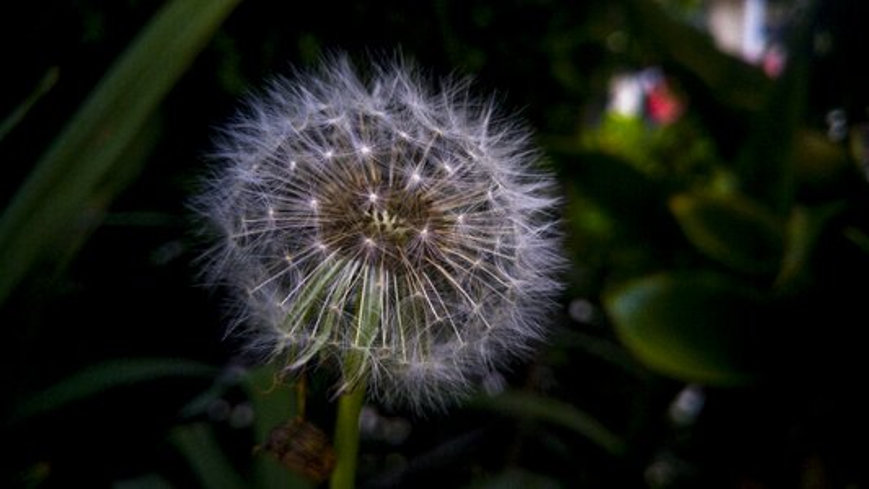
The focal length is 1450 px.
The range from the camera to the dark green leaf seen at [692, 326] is 26 cm.
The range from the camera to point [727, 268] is 29 cm.
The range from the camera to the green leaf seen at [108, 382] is 23 cm.
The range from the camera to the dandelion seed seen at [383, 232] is 17 cm.
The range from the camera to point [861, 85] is 34 cm.
